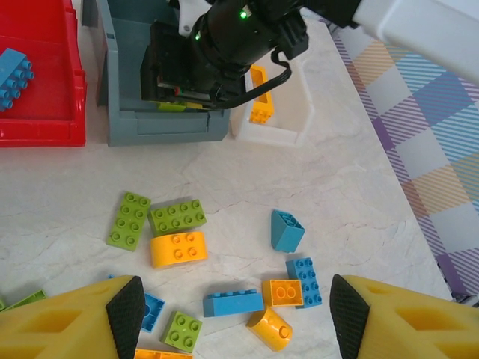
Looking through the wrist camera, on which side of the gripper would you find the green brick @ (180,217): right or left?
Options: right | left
left
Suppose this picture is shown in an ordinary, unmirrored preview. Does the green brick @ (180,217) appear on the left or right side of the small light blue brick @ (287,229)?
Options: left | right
left
